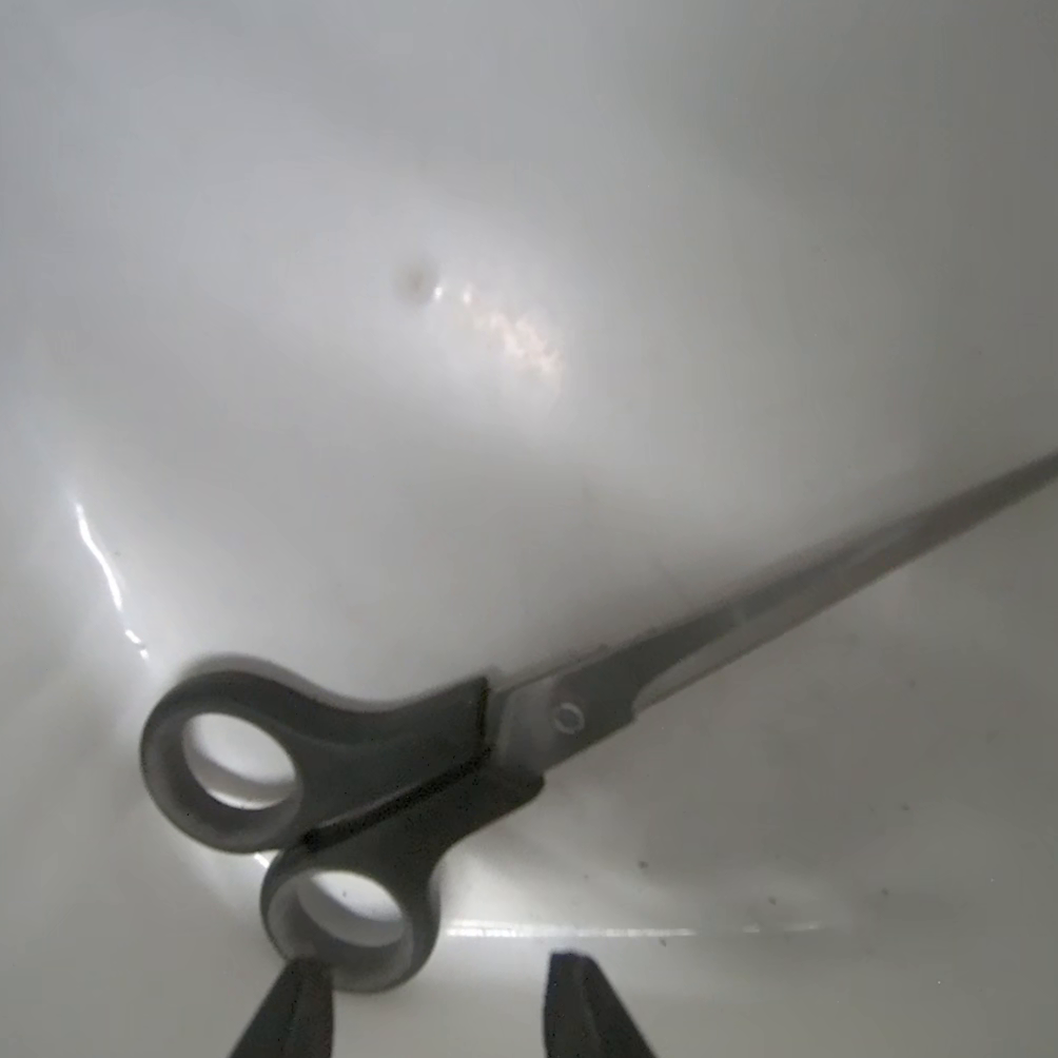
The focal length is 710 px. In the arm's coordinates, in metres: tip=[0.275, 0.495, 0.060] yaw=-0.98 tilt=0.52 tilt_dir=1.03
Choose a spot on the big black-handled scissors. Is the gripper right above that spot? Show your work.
Big black-handled scissors: at (415, 772)
Spot straight below the gripper: (490, 881)
Gap right in the picture: about -0.010 m
Gap up in the picture: about 0.022 m
Picture right, in the arm's axes = (cos(yaw), sin(yaw)) = (cos(-0.98), sin(-0.98)) = (0.557, -0.830)
Picture up, in the arm's axes = (-sin(yaw), cos(yaw)) = (0.830, 0.557)
Move = gap right * picture right + gap up * picture up = -0.010 * (0.557, -0.830) + 0.022 * (0.830, 0.557) = (0.013, 0.021) m
New position = tip + move = (0.275, 0.495) + (0.013, 0.021) = (0.288, 0.516) m
Length of the move = sqrt(0.013^2 + 0.021^2) = 0.025 m
Lined up (within 0.02 m)? 0.025 >= 0.02, so no
